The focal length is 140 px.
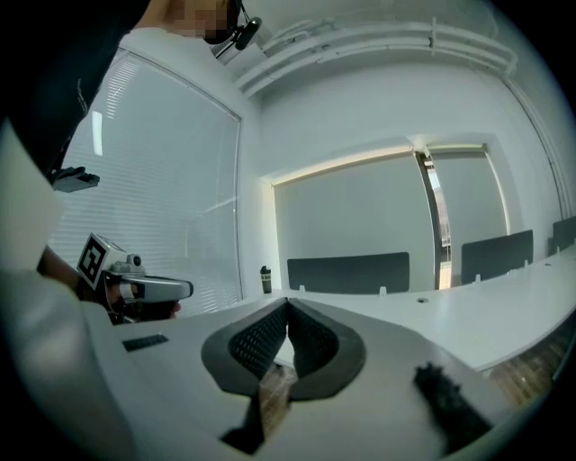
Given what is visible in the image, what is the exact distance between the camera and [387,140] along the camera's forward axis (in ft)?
2.489

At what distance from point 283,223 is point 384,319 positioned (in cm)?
104.2

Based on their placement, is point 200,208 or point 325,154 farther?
point 325,154

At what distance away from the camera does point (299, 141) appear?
1086 millimetres

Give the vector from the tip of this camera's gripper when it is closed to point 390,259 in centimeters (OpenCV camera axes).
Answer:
(58.9, 11.4, 56.7)

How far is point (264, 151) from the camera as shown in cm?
126.8

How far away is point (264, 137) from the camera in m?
1.298

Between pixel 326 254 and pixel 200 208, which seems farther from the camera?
pixel 326 254

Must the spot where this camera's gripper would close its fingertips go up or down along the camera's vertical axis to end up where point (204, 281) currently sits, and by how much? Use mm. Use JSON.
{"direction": "down", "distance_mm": 256}

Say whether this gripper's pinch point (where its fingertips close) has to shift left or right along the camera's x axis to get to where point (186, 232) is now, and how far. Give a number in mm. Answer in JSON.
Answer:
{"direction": "left", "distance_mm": 594}

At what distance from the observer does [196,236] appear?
0.730 m

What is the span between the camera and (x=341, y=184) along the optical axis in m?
1.034

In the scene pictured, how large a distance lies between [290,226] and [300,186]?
1.234 ft

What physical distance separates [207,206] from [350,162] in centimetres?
114.2

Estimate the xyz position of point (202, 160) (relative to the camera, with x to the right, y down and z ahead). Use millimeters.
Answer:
(-614, -493, 795)

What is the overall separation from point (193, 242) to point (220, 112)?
1.170 m

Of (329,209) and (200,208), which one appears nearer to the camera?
(200,208)

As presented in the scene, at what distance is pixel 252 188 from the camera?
1151 millimetres

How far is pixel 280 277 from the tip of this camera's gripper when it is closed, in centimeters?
122.1

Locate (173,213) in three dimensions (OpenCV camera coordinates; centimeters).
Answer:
(-65.8, -9.6, 62.8)

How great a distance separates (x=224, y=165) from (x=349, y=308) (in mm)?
1284

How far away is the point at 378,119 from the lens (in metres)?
0.768

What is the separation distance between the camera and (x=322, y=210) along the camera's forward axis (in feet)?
3.602

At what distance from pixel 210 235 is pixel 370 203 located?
115.2 centimetres

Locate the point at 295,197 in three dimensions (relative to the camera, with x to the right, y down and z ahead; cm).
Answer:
(5.6, -30.5, 122.3)
